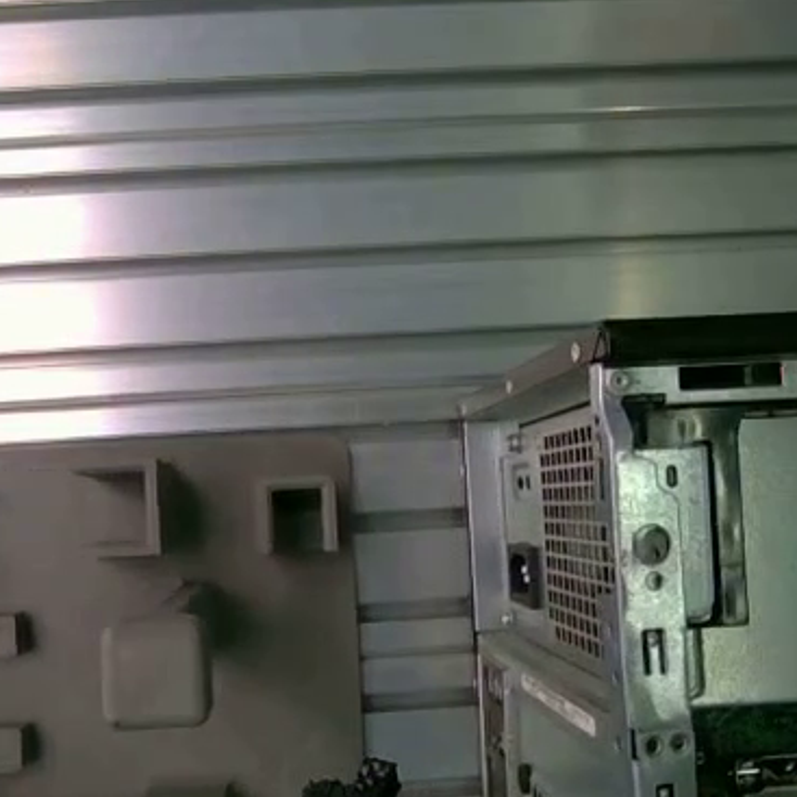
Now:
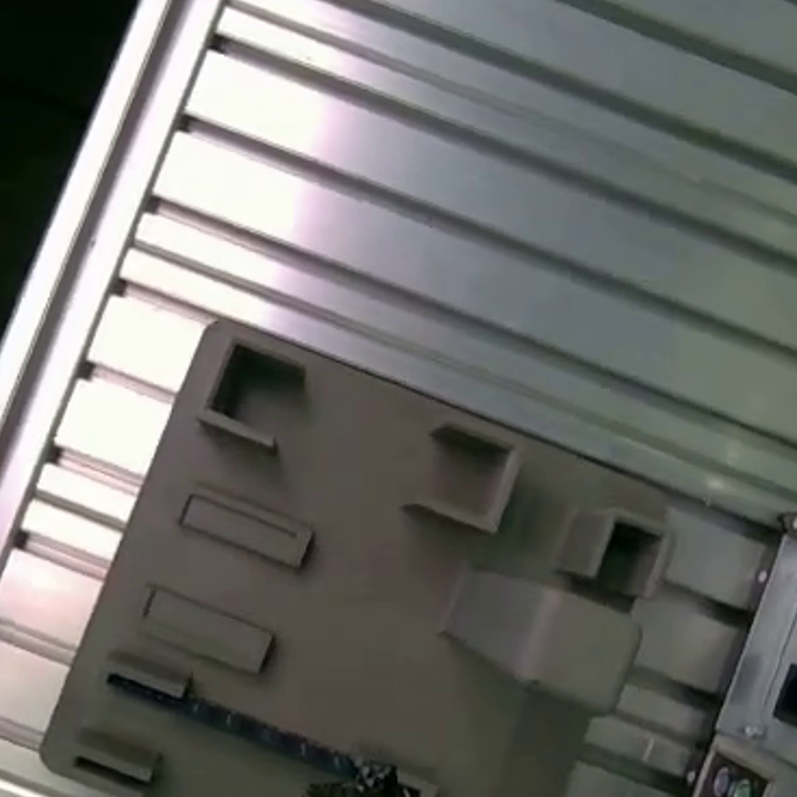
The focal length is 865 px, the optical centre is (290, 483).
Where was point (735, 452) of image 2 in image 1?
[390, 365]
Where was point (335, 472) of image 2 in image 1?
[21, 551]
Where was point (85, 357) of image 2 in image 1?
out of view
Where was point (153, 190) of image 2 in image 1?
out of view
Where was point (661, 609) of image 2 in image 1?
[378, 541]
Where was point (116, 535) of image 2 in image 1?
out of view
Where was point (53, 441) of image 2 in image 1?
out of view
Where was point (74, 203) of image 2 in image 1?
out of view
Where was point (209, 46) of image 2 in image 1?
out of view
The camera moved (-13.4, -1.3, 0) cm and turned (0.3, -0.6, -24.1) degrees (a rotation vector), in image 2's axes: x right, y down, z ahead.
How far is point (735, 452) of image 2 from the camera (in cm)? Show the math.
Same point in image 1: (390, 365)
Lens distortion: small
With the camera's turn undone = (390, 365) rotated by (-0.3, 0.6, 24.1) degrees = (437, 422)
Shift in x = 437 - 735 = -298 px
Pixels from centre = 437 - 290 = 147 px
Depth = (focal length * move right - pixels from centre * move ahead) / shift = (865 * (-13.4) - 147 * 0) / (-298) = (-11591 - 0) / (-298) = -11591 / (-298) = 38.9 cm
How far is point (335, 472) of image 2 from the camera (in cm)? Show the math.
Same point in image 1: (21, 551)
Lens distortion: small
With the camera's turn undone = (21, 551) rotated by (-0.3, 0.6, 24.1) degrees = (25, 442)
Shift in x = 25 - 335 = -310 px
Pixels from centre = 25 - 290 = -265 px
Depth = (focal length * move right - pixels from centre * move ahead) / shift = (865 * (-13.4) - (-265) * 0) / (-310) = (-11591 - 0) / (-310) = -11591 / (-310) = 37.4 cm
